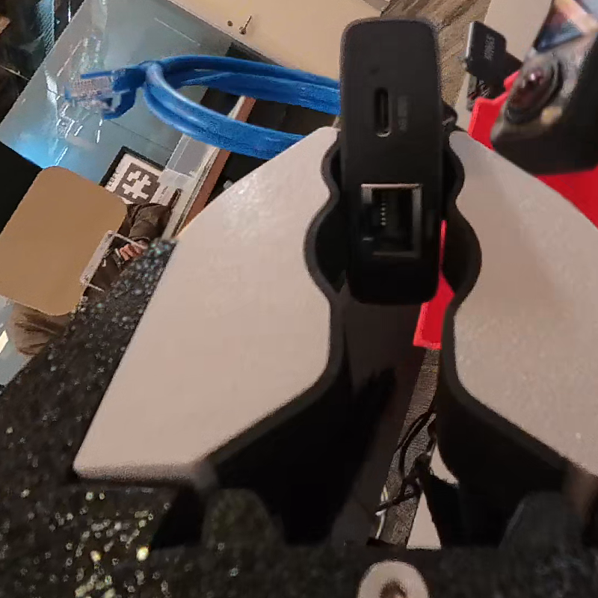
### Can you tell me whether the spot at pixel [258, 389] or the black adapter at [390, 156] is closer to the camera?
spot at pixel [258, 389]

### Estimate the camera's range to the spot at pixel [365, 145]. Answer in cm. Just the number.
10.5

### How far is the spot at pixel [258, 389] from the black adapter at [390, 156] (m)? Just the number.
0.050

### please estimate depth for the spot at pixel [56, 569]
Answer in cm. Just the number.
6.4

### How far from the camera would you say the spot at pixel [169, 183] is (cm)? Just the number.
215.3

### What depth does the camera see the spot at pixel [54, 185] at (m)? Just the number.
1.616

